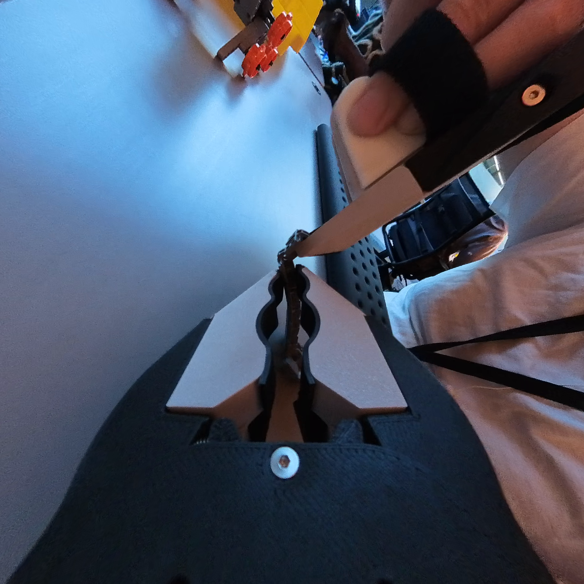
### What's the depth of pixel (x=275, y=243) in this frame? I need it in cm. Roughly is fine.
I'd say 22 centimetres.

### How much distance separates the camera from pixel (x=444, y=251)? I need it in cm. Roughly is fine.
154 centimetres from the camera.

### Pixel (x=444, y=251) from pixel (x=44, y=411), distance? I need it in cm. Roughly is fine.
approx 182 centimetres

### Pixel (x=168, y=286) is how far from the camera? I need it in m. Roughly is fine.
That's 0.13 metres.

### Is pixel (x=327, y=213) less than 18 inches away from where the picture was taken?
yes

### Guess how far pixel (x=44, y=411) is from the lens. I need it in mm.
It's roughly 83 millimetres from the lens.

